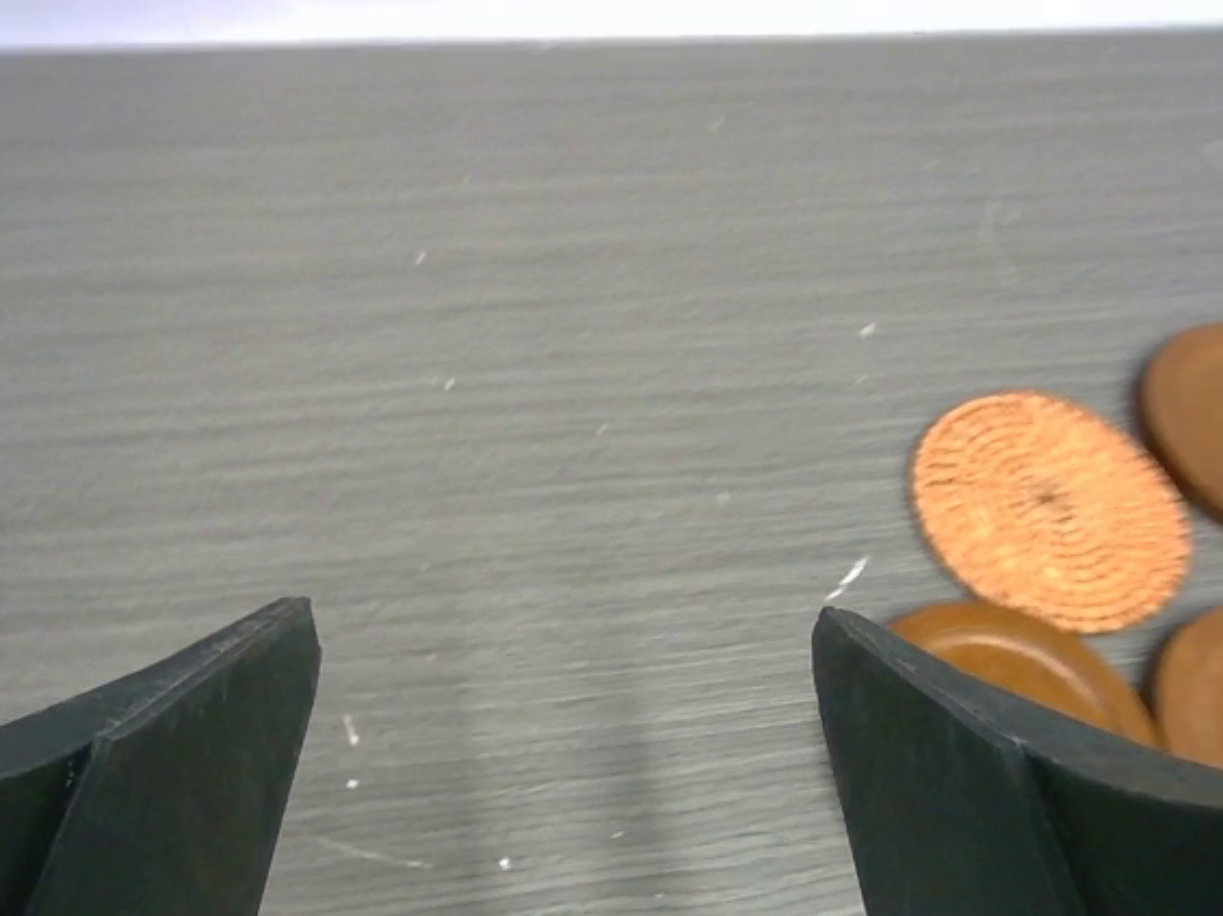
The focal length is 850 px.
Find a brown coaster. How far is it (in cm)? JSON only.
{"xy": [1020, 655], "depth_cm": 29.3}
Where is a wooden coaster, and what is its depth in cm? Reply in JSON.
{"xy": [1048, 514], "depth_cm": 32.7}
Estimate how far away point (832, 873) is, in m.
0.268
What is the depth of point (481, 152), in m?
0.415
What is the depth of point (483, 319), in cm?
36.7
